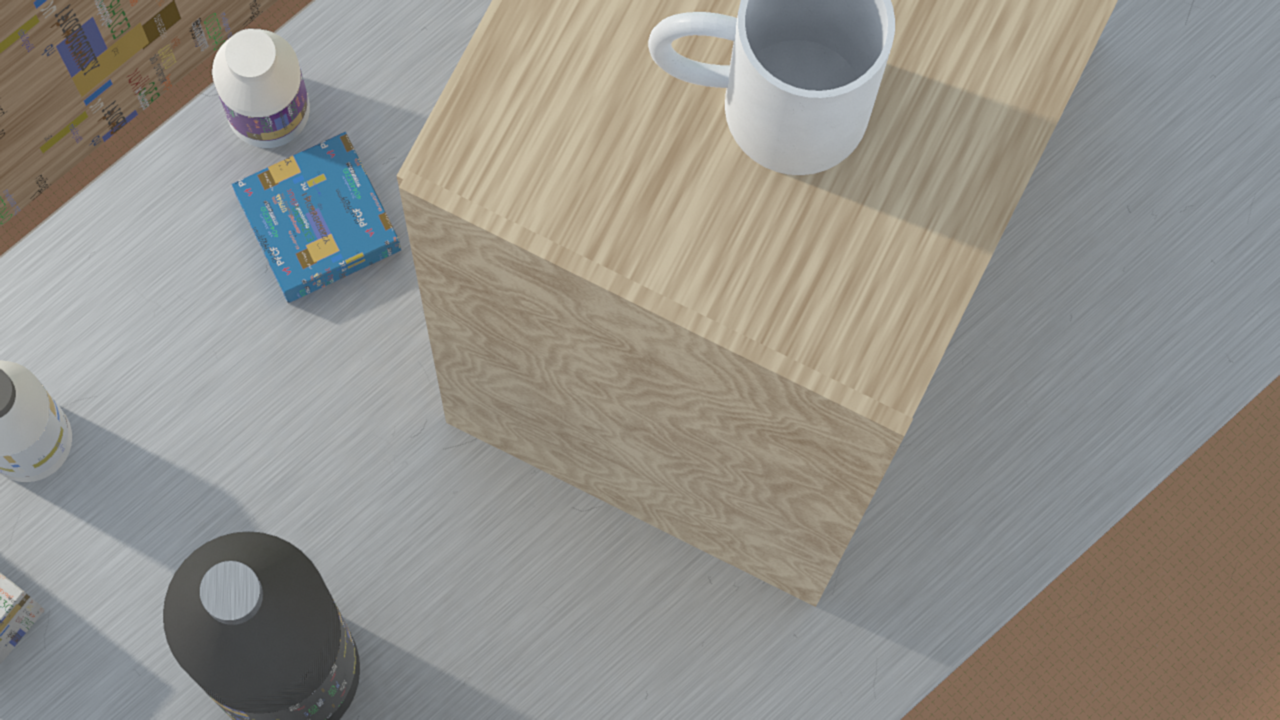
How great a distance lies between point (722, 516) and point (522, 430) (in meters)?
0.134

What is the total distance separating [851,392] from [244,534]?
15.95 inches

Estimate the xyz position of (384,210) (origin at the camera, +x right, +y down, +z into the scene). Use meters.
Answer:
(-0.157, -0.092, 1.865)

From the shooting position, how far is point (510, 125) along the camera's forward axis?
1374 mm

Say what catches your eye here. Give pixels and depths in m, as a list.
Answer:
- mug (797, 59): 1.379 m
- box (317, 217): 1.863 m

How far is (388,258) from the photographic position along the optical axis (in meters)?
1.886

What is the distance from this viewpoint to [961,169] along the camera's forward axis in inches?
54.06

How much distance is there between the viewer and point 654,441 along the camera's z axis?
63.56 inches

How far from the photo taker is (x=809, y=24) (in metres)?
1.360

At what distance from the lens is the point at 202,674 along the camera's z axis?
1584 mm

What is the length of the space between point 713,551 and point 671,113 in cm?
51.1

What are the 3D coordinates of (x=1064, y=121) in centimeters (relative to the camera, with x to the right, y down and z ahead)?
(26.8, -15.1, 191.5)

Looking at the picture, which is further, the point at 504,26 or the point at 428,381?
the point at 428,381

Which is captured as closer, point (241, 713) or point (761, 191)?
point (761, 191)

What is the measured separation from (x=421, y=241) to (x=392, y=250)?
437mm

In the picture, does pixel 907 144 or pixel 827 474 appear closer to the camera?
pixel 907 144

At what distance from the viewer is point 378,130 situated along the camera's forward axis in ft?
6.249

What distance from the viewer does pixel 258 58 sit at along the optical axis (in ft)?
5.911
